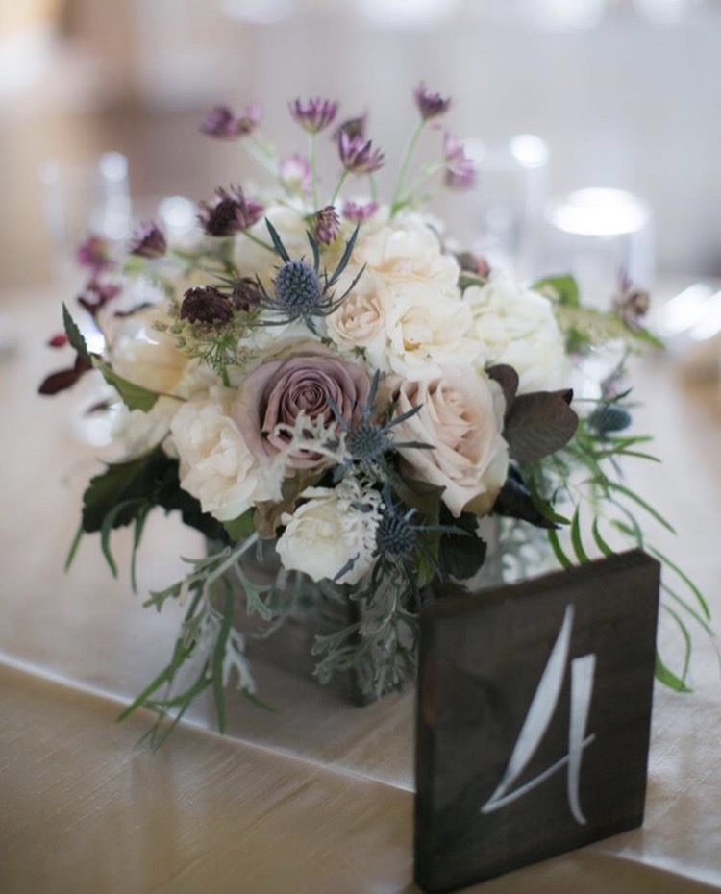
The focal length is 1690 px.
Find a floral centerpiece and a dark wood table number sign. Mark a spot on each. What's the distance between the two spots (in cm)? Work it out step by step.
Floral centerpiece: at (344, 407), depth ≈ 87.2 cm
Dark wood table number sign: at (534, 717), depth ≈ 81.6 cm
Gap across the image ≈ 17.7 cm
Depth gap = 87.2 - 81.6 = 5.6 cm
Total distance = sqrt(gap across the image^2 + depth gap^2) = sqrt(17.7^2 + 5.6^2) = 18.6 cm
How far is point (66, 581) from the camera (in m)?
1.152
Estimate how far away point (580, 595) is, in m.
0.803
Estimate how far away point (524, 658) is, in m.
0.801
